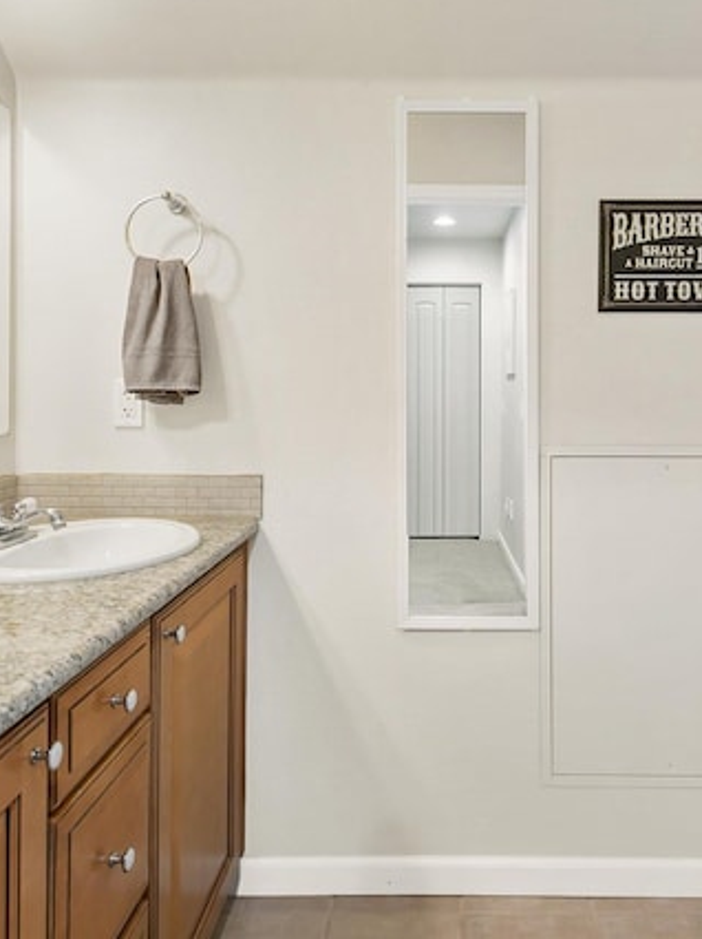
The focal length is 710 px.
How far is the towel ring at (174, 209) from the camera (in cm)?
185.0
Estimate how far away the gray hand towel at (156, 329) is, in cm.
174.5
